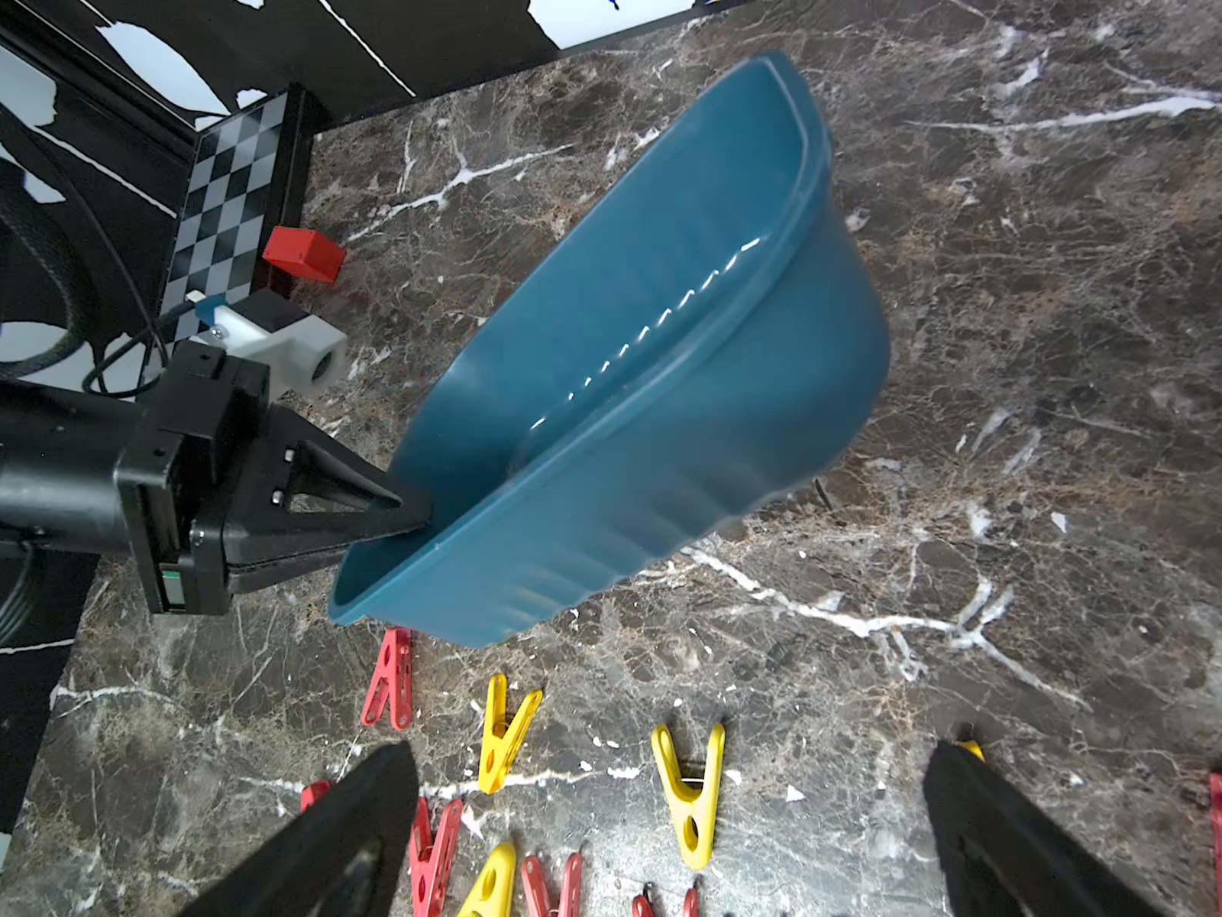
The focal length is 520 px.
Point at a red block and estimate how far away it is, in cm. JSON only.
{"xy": [304, 254], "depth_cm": 42.1}
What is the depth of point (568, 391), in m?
0.283
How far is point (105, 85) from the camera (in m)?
0.515
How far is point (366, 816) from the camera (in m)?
0.079
